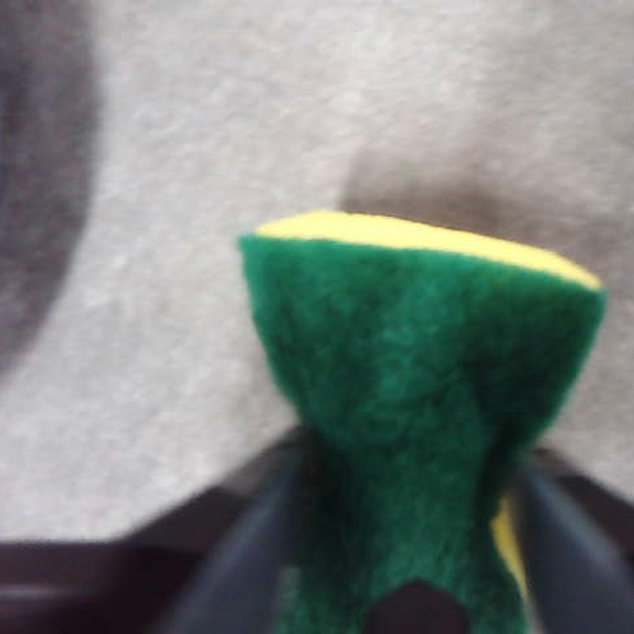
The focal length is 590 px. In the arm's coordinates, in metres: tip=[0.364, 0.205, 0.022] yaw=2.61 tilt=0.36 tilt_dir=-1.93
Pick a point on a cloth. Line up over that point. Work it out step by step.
Cloth: at (423, 358)
Spot straight below the gripper: (406, 430)
Error right in the picture ≈ 0.004 m
Error up in the picture ≈ 0.019 m
Picture right, in the arm's axes = (cos(yaw), sin(yaw)) = (cos(2.61), sin(2.61)) = (-0.862, 0.507)
Picture up, in the arm's axes = (-sin(yaw), cos(yaw)) = (-0.507, -0.862)
Move = error right × picture right + error up × picture up = 0.004 × (-0.862, 0.507) + 0.019 × (-0.507, -0.862) = (-0.013, -0.014) m
Target = tip + move = (0.364, 0.205) + (-0.013, -0.014) = (0.351, 0.191) m
Distance to move = √((-0.013)² + (-0.014)²) = 0.019 m
Already lined up (within 0.02 m)? 0.019 < 0.02, so yes
